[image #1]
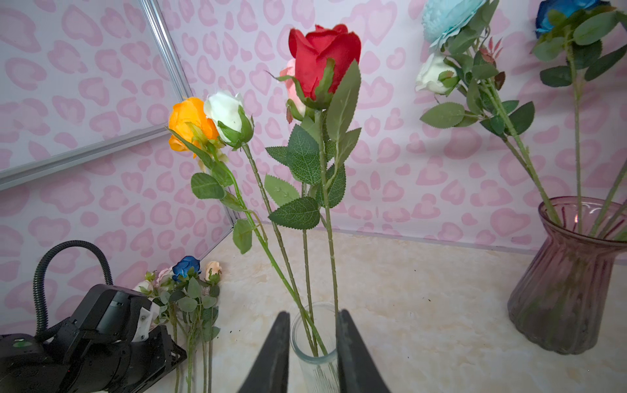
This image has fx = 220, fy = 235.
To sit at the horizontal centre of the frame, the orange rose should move right.
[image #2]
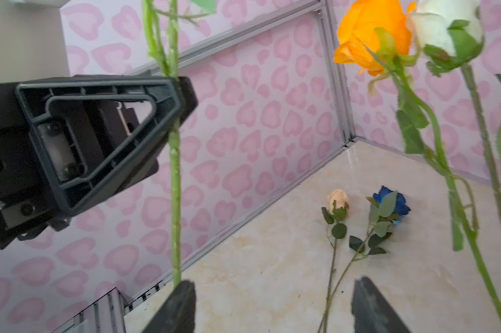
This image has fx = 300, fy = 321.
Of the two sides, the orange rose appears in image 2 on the right.
